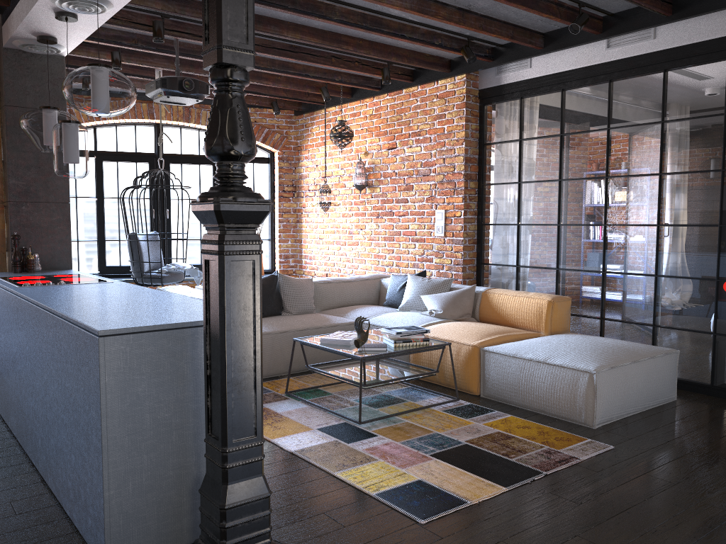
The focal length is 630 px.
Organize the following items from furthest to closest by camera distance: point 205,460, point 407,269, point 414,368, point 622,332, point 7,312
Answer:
point 407,269, point 622,332, point 414,368, point 7,312, point 205,460

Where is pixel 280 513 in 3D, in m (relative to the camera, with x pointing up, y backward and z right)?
(-0.98, -2.60, -0.34)

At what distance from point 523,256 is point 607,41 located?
1863 millimetres

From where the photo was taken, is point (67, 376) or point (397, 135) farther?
point (397, 135)

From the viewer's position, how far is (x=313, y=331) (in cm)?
507

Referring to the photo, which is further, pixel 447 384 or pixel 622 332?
pixel 622 332

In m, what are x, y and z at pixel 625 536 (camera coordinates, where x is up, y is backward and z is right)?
(-1.00, -2.41, 1.01)

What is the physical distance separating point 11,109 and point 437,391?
3.62 metres

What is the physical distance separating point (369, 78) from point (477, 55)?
1552 millimetres

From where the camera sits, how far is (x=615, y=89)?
15.9 feet

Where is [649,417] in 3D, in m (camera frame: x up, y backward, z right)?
(-0.88, -3.90, 1.78)

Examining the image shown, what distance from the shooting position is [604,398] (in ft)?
12.1

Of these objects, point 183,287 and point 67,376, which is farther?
point 183,287

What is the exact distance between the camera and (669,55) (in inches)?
177

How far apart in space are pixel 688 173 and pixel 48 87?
4440 mm

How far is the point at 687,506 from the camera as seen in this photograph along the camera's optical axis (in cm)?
267

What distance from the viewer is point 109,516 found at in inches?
83.7

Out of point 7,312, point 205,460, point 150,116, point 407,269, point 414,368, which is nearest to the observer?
point 205,460

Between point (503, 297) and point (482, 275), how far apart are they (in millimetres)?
900

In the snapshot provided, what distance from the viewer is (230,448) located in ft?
6.63

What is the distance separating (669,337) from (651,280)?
17.4 inches

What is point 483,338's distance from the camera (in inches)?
177

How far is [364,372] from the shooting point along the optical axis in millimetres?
3773
